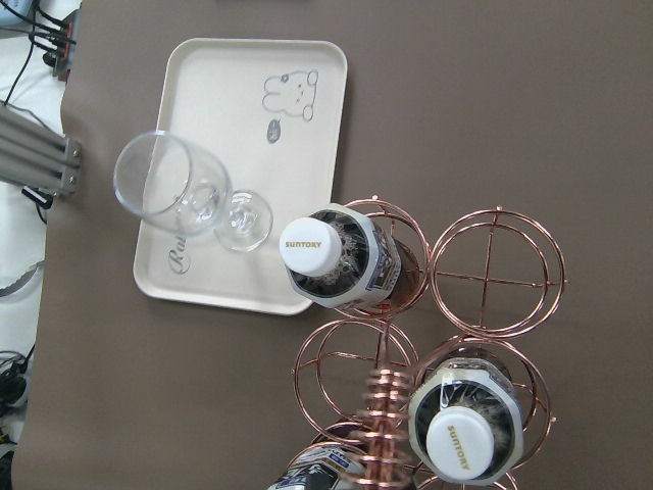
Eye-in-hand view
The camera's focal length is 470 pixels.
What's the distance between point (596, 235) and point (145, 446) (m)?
Roughly 0.532 m.
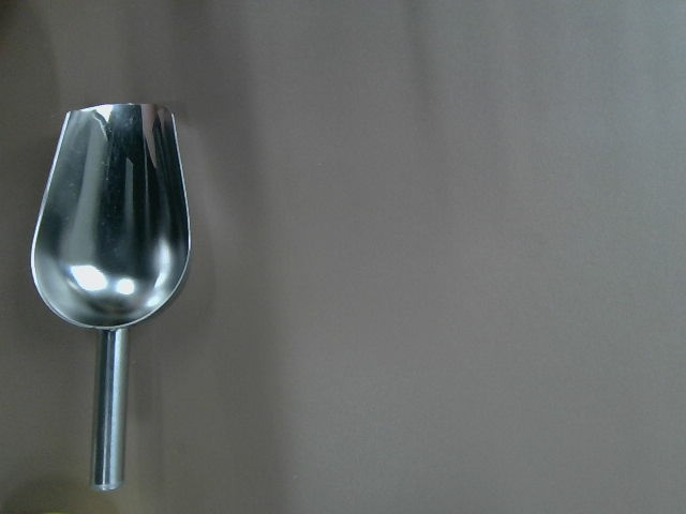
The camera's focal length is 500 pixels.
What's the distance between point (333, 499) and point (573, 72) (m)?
Roughly 0.335 m.
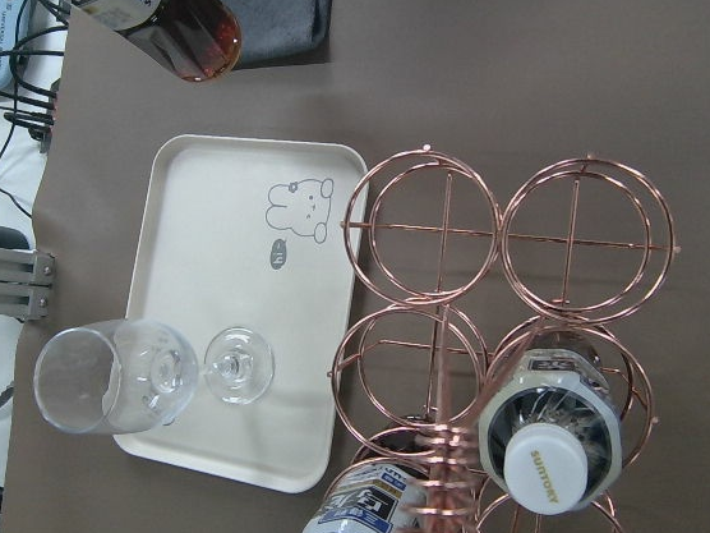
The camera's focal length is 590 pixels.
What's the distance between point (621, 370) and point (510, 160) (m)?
Roughly 0.188 m.
